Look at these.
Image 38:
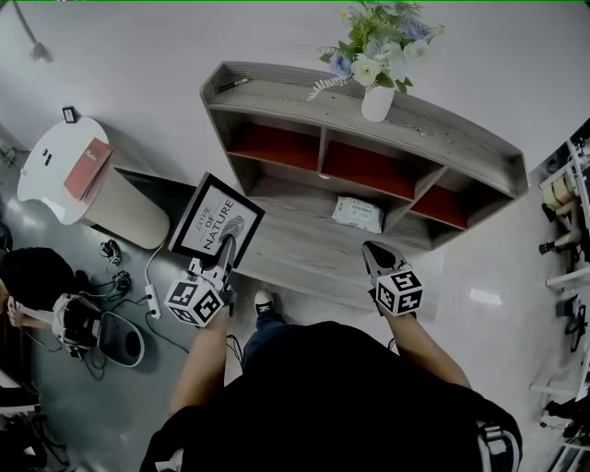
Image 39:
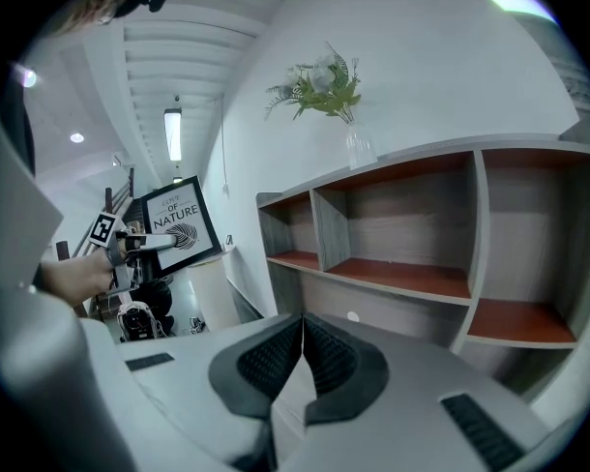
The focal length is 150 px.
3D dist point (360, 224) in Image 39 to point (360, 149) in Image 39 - 195 millimetres
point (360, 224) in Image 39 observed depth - 384 millimetres
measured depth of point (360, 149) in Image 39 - 271 millimetres
